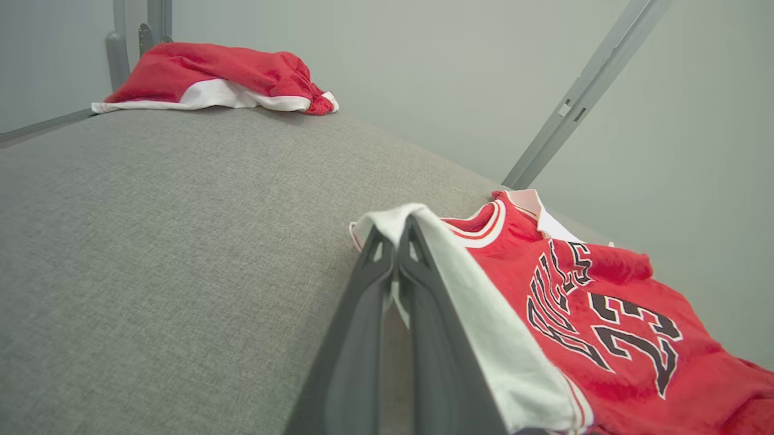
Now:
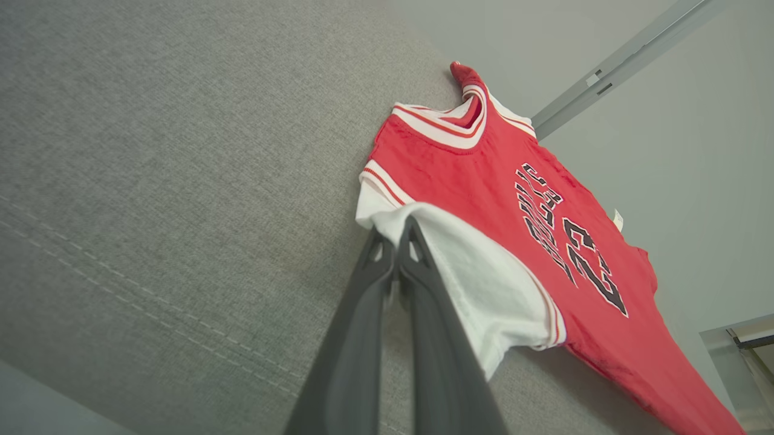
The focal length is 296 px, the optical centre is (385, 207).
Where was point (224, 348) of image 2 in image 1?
out of view
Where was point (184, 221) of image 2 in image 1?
out of view
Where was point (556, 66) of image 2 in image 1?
[523, 109]
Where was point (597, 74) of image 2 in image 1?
[567, 103]
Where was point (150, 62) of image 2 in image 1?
[78, 307]
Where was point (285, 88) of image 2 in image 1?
[223, 275]
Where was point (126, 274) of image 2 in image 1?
out of view
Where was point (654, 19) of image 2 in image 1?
[602, 41]
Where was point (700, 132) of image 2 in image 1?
[694, 125]
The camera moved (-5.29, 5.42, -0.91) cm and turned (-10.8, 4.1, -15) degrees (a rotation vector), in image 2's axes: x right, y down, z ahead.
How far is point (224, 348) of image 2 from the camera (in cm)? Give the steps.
In image 1: out of view, so can't triangulate
Depth by eye ≈ 11.7 cm
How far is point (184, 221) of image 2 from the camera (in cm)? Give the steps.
In image 1: out of view, so can't triangulate
Depth by eye ≈ 12.4 cm
